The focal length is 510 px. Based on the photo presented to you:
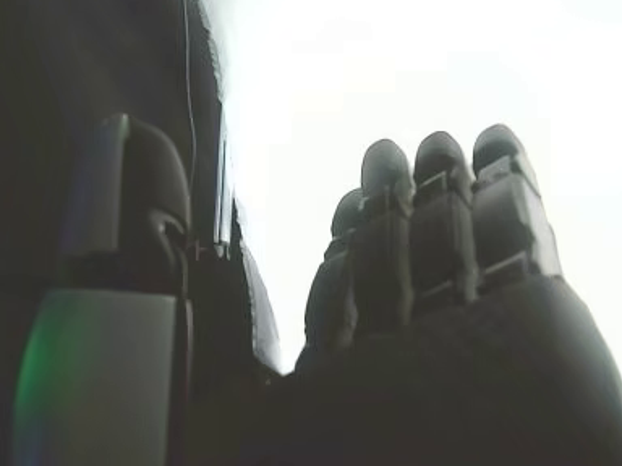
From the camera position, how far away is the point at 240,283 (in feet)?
2.22

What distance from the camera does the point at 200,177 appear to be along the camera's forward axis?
0.58 metres

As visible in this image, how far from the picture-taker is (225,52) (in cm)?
49.8

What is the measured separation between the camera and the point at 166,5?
486 millimetres

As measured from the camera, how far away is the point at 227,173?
0.60 metres

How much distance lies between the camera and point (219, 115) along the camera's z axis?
56.0cm

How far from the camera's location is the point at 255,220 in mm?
618

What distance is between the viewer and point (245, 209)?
62.0cm
